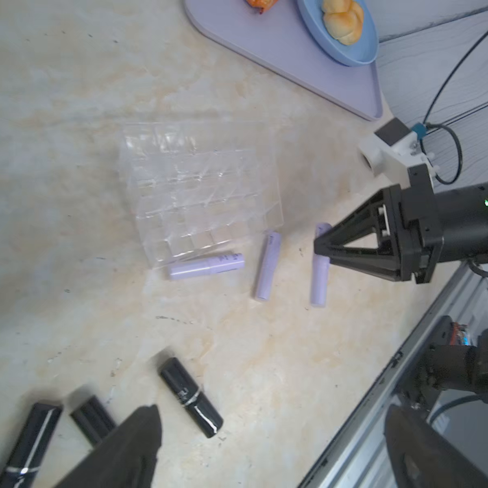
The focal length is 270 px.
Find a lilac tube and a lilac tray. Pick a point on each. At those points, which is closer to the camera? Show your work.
Lilac tube: pixel (273, 239), depth ~ 32.7 cm
Lilac tray: pixel (270, 38), depth ~ 40.9 cm
Compare the depths: 32.7 < 40.9
Closer to the camera: lilac tube
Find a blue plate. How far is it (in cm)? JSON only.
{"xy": [357, 55], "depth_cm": 50.3}
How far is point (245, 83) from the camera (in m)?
0.37
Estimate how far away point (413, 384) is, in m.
0.41
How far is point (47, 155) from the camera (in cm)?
23.6
